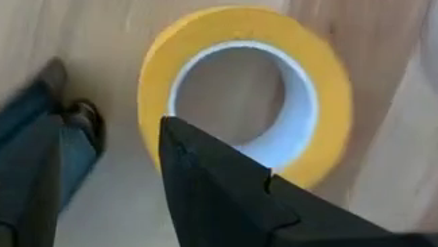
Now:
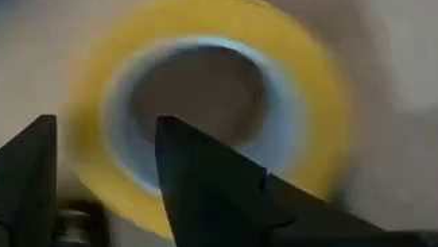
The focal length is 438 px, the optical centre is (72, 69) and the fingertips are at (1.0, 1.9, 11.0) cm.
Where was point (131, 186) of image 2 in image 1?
[161, 107]
